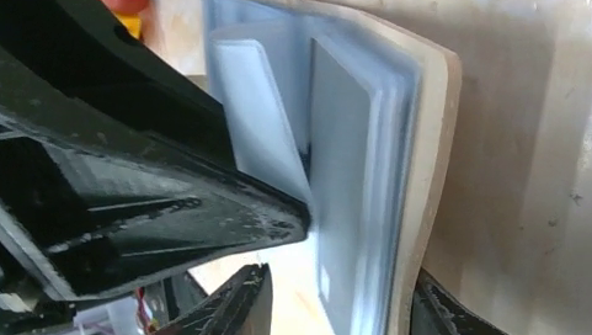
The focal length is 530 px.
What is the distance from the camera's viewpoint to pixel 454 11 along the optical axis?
0.128 m

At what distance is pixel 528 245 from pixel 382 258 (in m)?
0.035

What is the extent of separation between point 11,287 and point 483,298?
145 mm

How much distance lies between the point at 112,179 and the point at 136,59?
0.044m

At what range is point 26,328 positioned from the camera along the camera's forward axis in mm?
442

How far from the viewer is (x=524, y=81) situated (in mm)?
114

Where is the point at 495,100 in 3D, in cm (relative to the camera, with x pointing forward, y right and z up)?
(12.2, 4.7, 1.6)

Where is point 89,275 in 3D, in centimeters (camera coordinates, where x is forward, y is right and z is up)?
(18.3, -6.9, -3.6)

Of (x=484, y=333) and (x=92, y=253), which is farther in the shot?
(x=92, y=253)

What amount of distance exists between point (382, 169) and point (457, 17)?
0.042 metres

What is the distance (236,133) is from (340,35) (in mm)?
47

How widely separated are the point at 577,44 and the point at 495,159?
0.033m

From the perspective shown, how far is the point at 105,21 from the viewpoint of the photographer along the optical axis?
18.2cm

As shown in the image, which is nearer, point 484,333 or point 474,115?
point 484,333

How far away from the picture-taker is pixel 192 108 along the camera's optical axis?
0.185m

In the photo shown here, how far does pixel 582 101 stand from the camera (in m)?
0.103

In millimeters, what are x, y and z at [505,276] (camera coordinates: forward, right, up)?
(130, 53, -28)

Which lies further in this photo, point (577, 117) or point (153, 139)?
point (153, 139)

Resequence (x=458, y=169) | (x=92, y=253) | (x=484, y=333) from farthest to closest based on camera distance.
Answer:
(x=92, y=253) > (x=458, y=169) > (x=484, y=333)

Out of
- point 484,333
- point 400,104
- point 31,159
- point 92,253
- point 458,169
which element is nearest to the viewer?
point 484,333

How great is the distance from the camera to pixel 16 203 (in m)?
0.160

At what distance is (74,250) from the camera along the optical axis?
0.585ft

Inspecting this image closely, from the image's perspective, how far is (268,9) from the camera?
0.187 meters
